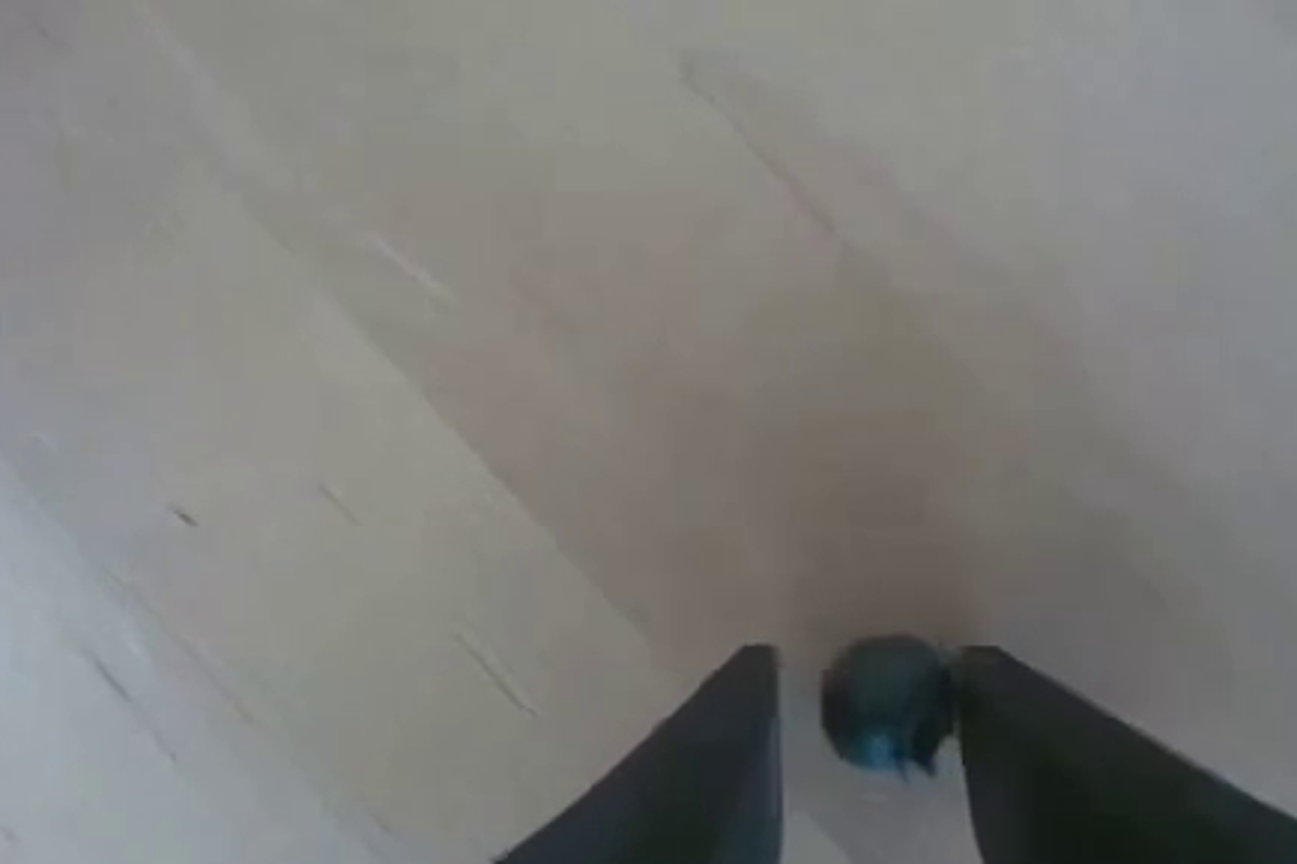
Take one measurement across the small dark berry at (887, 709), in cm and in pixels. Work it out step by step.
Actual size ≈ 1.5 cm
Opposite edges: (882, 773), (893, 633)
Size in the image = √((893 − 882)² + (773 − 633)²) = 140 px
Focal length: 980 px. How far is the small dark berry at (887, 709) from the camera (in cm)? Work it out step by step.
Depth = focal length × actual size ÷ size in the image = 980 × 1.5 ÷ 140 = 10.5 cm
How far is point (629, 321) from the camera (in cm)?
10.4
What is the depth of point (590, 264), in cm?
10.4
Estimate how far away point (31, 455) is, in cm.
11.7
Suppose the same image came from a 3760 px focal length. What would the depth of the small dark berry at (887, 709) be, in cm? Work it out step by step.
Depth = focal length × actual size ÷ size in the image = 3760 × 1.5 ÷ 140 = 40.3 cm
